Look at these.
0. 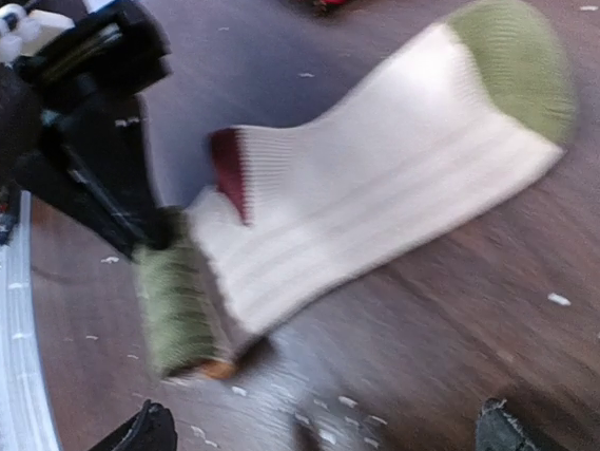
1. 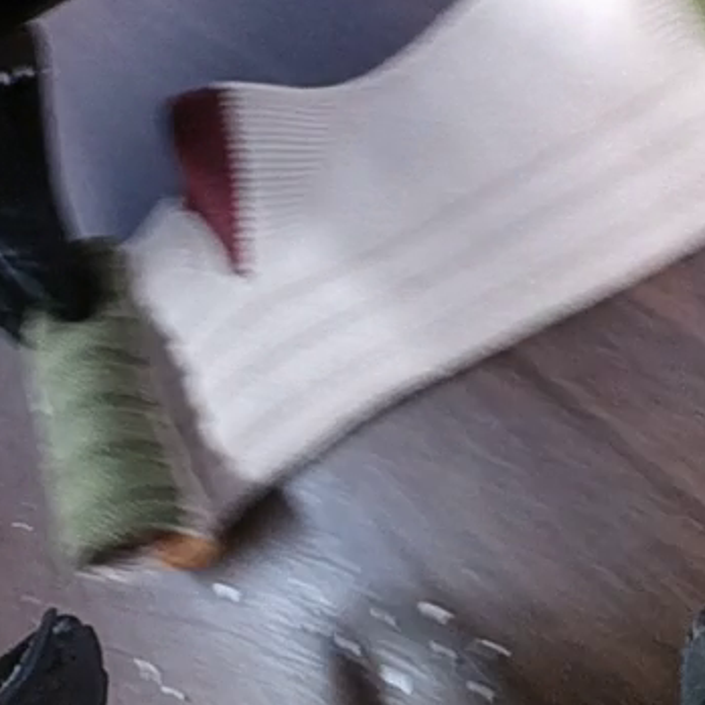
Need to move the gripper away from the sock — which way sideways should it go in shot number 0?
left
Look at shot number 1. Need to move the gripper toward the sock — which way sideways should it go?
right
